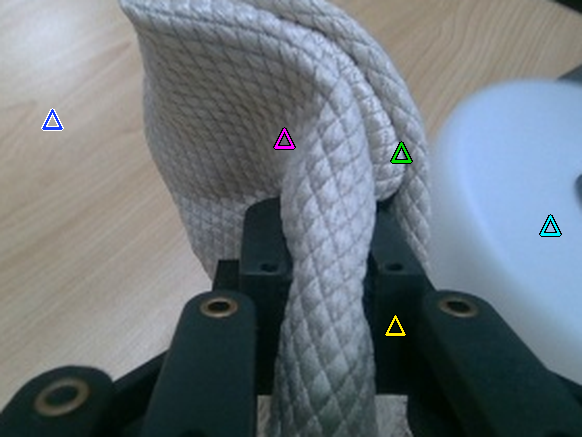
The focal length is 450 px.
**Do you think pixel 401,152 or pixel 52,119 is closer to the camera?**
Pixel 401,152 sits closer.

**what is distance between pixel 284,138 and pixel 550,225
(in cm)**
Around 5.7 centimeters, point to point.

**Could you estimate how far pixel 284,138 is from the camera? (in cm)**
Estimated at 9.2 centimeters.

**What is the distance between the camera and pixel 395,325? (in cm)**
Estimated at 7.7 centimeters.

